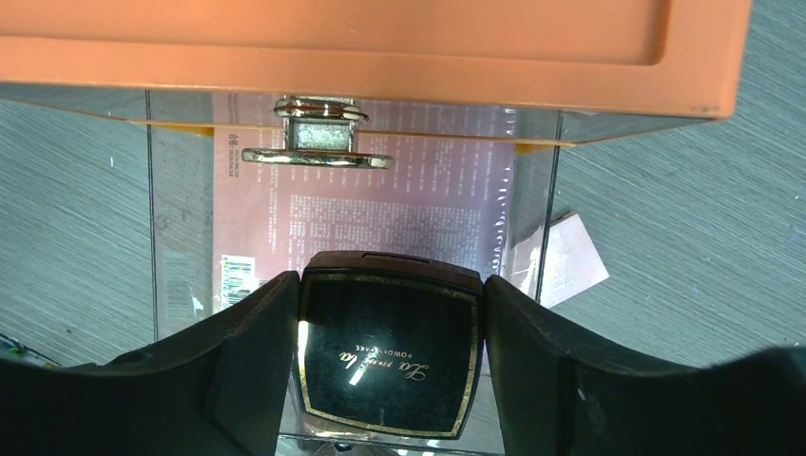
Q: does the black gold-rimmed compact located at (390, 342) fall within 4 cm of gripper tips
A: yes
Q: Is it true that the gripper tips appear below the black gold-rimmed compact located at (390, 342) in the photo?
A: no
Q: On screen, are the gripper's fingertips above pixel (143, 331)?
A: yes
